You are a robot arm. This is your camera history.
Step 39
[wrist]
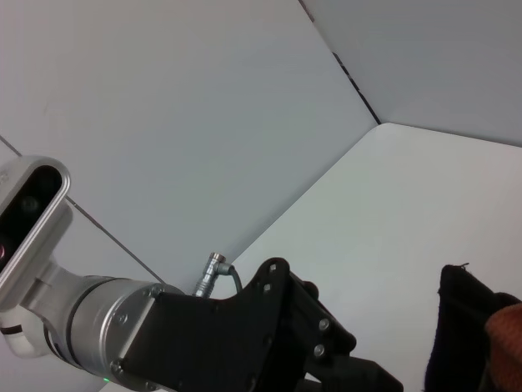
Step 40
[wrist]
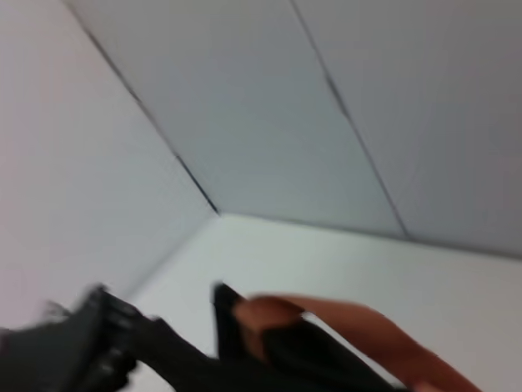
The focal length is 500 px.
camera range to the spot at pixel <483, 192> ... 44 centimetres.
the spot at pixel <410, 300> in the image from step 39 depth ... 48 centimetres.
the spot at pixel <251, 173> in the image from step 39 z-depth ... 74 centimetres.
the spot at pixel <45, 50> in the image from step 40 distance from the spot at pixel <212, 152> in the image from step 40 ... 27 centimetres.
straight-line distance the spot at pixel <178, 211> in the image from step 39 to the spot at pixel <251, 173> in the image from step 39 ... 12 centimetres.
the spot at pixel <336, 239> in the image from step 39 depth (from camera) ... 62 centimetres.
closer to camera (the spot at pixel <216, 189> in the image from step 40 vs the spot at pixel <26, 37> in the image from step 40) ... The spot at pixel <26, 37> in the image from step 40.
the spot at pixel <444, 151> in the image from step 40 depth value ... 43 centimetres.
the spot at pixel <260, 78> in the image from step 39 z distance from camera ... 70 centimetres.
